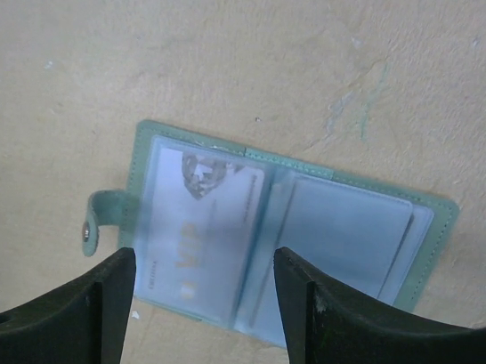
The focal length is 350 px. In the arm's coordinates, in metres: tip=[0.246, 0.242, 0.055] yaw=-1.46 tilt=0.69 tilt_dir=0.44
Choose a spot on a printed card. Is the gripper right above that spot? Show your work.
Printed card: at (197, 223)
Where the gripper would land: (222, 233)
Offset right in the picture ~ -0.014 m
Offset up in the picture ~ 0.005 m
Picture right, in the arm's axes = (cos(yaw), sin(yaw)) = (cos(-1.46), sin(-1.46)) = (0.111, -0.994)
Picture up, in the arm's axes = (-sin(yaw), cos(yaw)) = (0.994, 0.111)
Move = offset right * picture right + offset up * picture up = -0.014 * (0.111, -0.994) + 0.005 * (0.994, 0.111) = (0.003, 0.014) m
Target = tip + move = (0.246, 0.242) + (0.003, 0.014) = (0.249, 0.256) m
Length of the move = sqrt(0.003**2 + 0.014**2) = 0.014 m
Lined up (within 0.02 m)? 0.014 < 0.02, so yes
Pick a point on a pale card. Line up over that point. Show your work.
Pale card: at (344, 235)
Where the gripper would land: (222, 233)
Offset right in the picture ~ 0.059 m
Offset up in the picture ~ 0.004 m
Picture right, in the arm's axes = (cos(yaw), sin(yaw)) = (cos(-1.46), sin(-1.46)) = (0.111, -0.994)
Picture up, in the arm's axes = (-sin(yaw), cos(yaw)) = (0.994, 0.111)
Move = offset right * picture right + offset up * picture up = 0.059 * (0.111, -0.994) + 0.004 * (0.994, 0.111) = (0.011, -0.058) m
Target = tip + move = (0.246, 0.242) + (0.011, -0.058) = (0.257, 0.184) m
Length of the move = sqrt(0.011**2 + (-0.058)**2) = 0.059 m
Lined up before moving (within 0.02 m)? 0.059 >= 0.02, so no
